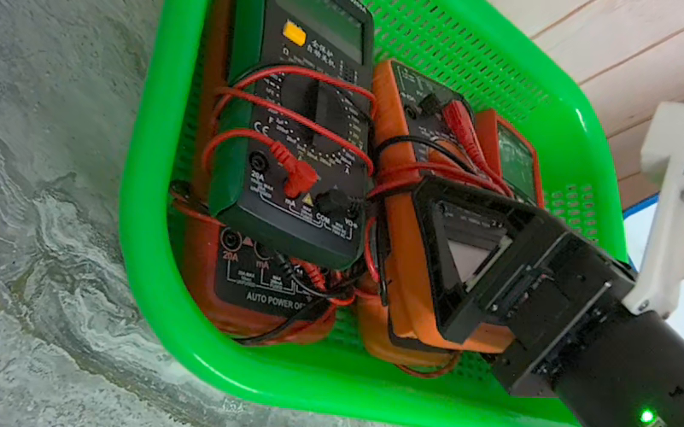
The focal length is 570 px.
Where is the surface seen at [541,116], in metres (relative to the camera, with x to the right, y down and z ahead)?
(0.162, -0.073, 0.455)

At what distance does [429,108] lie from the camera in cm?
33.7

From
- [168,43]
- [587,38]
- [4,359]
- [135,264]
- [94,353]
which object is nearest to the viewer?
[135,264]

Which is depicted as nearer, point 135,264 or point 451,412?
point 135,264

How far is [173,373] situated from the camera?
0.29m

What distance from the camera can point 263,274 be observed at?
29.2 centimetres

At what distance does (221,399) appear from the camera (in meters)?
0.30

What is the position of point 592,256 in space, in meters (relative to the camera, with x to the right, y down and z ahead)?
(0.094, 0.015, 0.211)

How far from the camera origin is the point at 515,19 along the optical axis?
487 millimetres

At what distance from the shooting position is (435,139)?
327 mm

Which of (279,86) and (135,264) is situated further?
(279,86)

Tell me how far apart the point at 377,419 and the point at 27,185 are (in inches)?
7.39

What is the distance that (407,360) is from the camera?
0.35 metres

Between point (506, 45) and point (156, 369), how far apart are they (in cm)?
29.8

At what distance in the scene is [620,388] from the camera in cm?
20.9

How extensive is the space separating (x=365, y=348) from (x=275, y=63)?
176 millimetres

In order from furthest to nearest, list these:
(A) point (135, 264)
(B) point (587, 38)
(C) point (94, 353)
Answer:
(B) point (587, 38) > (C) point (94, 353) > (A) point (135, 264)

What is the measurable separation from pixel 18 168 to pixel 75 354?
0.08 meters

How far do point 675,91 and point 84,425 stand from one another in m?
0.52

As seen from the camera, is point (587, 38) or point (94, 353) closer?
point (94, 353)

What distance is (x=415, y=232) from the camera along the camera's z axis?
0.28 m

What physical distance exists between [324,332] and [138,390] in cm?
9.5

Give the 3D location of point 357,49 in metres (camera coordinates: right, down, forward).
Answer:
(0.009, -0.087, 0.326)
